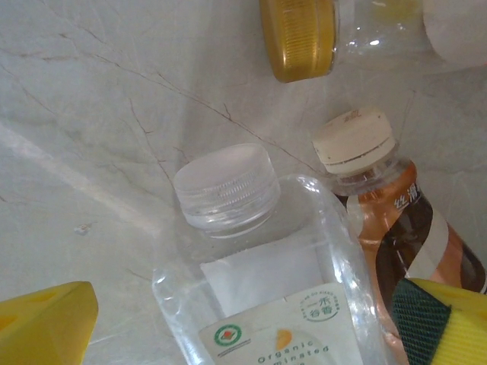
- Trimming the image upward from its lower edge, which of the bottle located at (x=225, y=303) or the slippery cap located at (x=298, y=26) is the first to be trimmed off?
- the bottle
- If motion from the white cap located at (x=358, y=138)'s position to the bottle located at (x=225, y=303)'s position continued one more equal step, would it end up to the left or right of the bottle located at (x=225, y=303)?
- left
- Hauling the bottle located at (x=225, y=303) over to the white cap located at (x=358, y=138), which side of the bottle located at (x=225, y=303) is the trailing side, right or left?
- left
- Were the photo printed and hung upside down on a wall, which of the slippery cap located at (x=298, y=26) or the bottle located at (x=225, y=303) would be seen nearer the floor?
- the slippery cap
